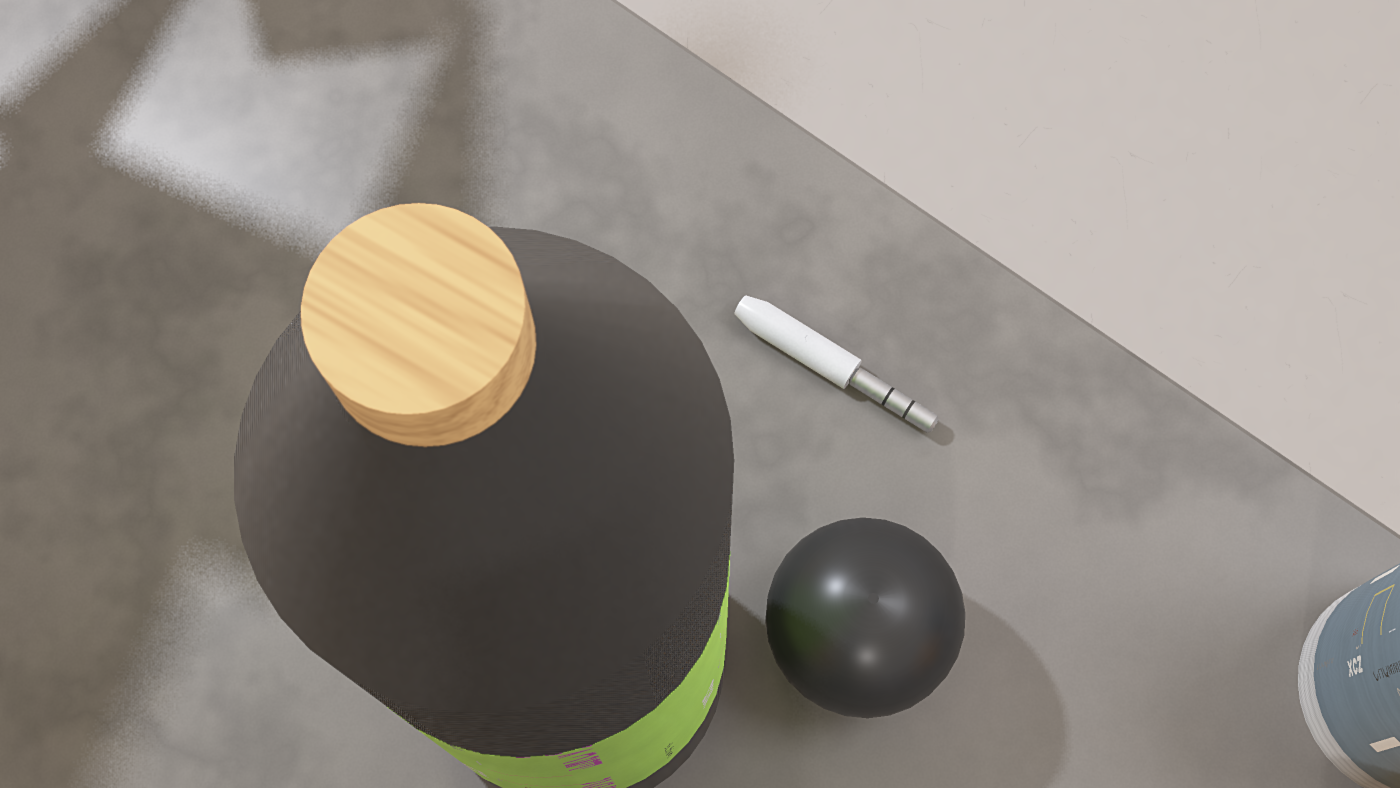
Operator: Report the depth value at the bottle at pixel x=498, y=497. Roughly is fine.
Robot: Approx. 267 millimetres.
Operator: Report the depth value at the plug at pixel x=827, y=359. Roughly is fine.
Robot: Approx. 554 millimetres.
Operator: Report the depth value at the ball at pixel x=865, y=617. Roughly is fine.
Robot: Approx. 484 millimetres.
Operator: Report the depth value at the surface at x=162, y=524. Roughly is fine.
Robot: Approx. 551 millimetres.
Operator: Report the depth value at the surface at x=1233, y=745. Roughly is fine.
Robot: Approx. 529 millimetres.
